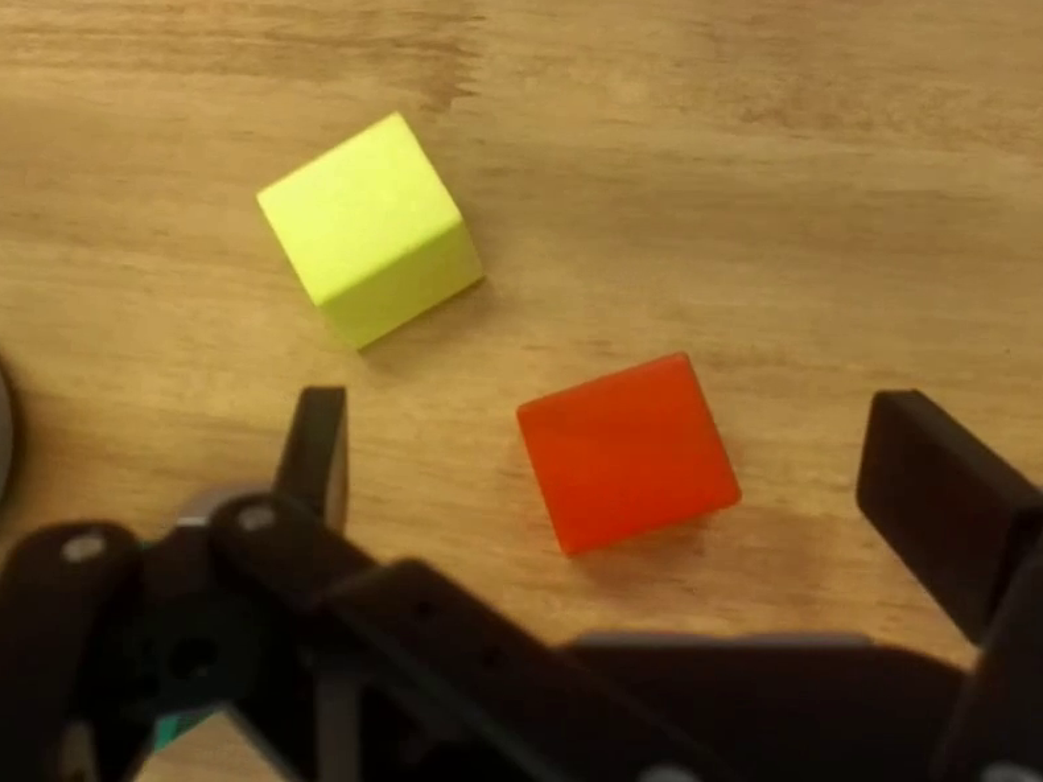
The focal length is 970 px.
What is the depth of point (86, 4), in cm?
24.6
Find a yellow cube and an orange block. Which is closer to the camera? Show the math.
Yellow cube: at (362, 212), depth ≈ 19.3 cm
Orange block: at (621, 433), depth ≈ 17.2 cm
Compare the depths: 17.2 < 19.3
Answer: orange block
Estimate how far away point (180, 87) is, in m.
0.237
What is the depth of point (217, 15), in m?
0.240
